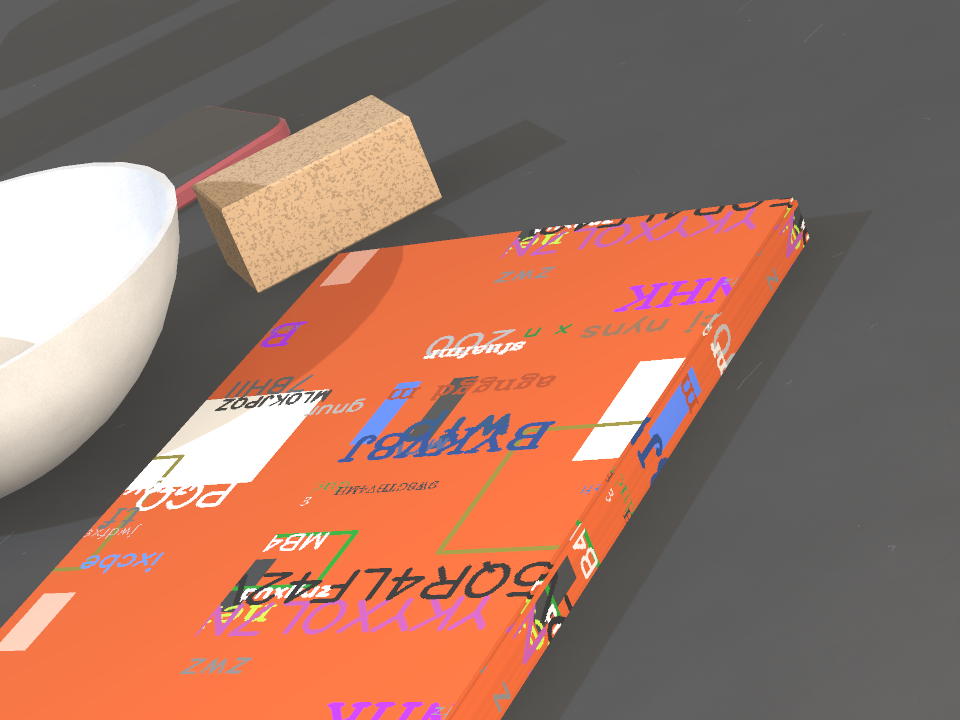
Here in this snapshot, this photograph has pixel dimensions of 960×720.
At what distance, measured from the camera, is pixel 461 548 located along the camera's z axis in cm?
65.4

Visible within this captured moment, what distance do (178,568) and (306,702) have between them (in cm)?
9.8

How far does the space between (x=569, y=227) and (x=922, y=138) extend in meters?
0.116

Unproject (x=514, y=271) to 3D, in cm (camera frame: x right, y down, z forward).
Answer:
(1.1, -2.8, 79.3)

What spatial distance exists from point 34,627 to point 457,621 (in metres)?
0.142

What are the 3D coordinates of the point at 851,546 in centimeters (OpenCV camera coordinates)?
(9.0, 4.5, 61.6)

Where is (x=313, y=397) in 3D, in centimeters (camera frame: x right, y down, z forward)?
(-5.0, 1.1, 76.6)

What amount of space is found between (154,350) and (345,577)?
0.241 meters

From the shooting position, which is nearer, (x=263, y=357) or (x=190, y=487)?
(x=190, y=487)

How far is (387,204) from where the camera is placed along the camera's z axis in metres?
0.900

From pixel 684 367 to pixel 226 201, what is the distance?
242 millimetres

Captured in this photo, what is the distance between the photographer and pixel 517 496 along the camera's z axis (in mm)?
667

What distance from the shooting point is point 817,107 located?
857 millimetres

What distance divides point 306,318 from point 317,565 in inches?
6.39

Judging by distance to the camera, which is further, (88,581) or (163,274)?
(163,274)

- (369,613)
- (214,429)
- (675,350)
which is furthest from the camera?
(214,429)

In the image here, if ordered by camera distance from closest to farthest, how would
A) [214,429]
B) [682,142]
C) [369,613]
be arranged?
[369,613], [214,429], [682,142]

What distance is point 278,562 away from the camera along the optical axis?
0.683m

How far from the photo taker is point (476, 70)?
1.014 meters

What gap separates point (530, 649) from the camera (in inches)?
24.39

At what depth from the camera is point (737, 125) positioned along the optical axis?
2.851 feet

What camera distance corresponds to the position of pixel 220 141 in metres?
1.025

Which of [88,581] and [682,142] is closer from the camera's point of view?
[88,581]
